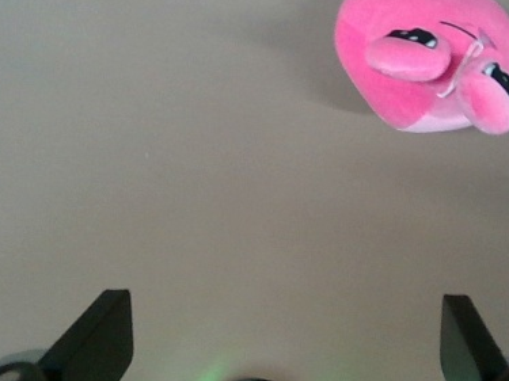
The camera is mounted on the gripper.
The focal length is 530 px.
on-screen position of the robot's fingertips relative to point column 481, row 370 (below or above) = above
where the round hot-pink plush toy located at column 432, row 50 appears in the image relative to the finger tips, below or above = above
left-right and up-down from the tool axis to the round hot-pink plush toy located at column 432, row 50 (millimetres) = right by 91, up by 99
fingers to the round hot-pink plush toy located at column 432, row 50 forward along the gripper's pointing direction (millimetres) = 228
